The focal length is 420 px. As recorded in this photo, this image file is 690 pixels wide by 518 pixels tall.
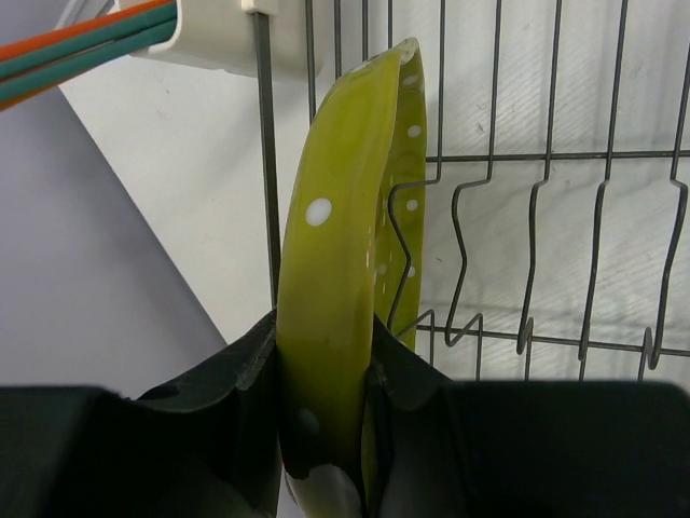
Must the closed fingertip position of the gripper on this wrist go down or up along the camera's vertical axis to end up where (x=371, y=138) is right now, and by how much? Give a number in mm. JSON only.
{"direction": "up", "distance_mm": 48}

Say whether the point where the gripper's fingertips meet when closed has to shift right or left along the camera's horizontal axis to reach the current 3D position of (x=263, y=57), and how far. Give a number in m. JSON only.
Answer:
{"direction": "left", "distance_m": 0.028}

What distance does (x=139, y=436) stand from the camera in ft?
0.14

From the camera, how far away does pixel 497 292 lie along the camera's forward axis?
0.908 feet

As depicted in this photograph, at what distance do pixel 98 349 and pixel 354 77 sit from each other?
292 mm

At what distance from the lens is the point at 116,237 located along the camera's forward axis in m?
0.38

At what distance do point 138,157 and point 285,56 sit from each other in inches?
8.41

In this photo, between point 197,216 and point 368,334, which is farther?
point 197,216

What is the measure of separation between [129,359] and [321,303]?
29.2 cm

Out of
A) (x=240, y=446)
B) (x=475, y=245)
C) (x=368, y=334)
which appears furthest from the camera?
(x=475, y=245)

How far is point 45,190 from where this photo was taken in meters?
0.34

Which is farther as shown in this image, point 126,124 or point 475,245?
point 126,124

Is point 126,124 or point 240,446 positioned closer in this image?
point 240,446

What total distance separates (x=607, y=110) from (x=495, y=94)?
0.06 m

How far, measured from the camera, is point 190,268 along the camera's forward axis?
0.36 meters

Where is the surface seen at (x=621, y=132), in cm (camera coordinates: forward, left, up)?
(23.5, -15.9, 7.5)

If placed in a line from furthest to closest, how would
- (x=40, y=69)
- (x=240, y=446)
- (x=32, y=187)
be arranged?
(x=32, y=187), (x=40, y=69), (x=240, y=446)

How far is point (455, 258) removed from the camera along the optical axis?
0.28 m

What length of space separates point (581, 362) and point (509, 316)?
0.05 meters

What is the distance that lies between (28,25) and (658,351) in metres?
0.53

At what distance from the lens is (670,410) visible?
32mm

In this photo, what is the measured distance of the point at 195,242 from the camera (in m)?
0.36

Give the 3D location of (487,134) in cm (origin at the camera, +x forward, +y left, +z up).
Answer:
(25.5, -9.0, 8.0)

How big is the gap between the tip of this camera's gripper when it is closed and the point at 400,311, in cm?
9.7

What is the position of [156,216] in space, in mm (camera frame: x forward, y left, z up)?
(365, 159, 43)

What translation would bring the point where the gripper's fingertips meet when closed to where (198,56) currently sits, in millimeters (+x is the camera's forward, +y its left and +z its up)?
(20, 52, 102)

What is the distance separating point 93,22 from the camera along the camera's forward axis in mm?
153
